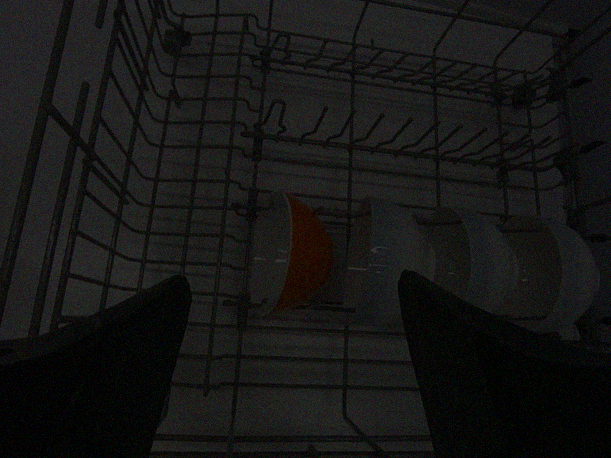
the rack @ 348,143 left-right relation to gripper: right
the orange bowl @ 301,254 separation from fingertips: 15.7 centimeters
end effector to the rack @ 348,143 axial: 28.9 centimeters
